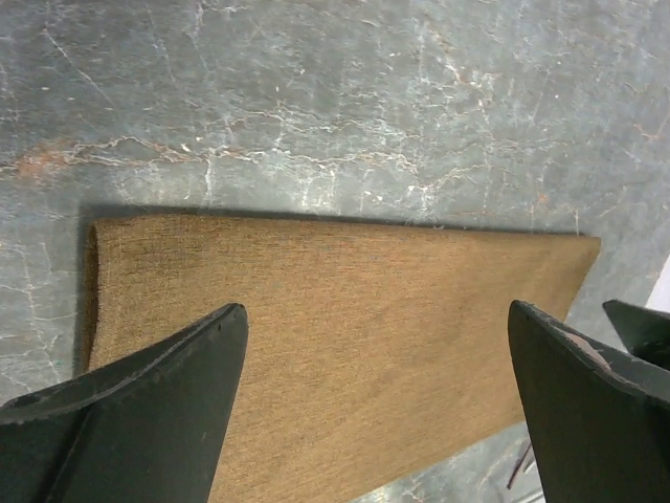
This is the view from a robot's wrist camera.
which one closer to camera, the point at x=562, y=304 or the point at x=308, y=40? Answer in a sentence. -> Of the two, the point at x=562, y=304 and the point at x=308, y=40, the one nearest the camera is the point at x=308, y=40.
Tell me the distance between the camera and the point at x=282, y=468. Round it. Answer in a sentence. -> From the lens, the point at x=282, y=468 is about 31 centimeters away.
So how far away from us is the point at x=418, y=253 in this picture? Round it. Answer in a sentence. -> Measured from the camera, the point at x=418, y=253 is 31 centimeters away.
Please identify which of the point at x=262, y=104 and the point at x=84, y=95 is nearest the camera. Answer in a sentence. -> For the point at x=262, y=104 versus the point at x=84, y=95, closer to the camera is the point at x=84, y=95.
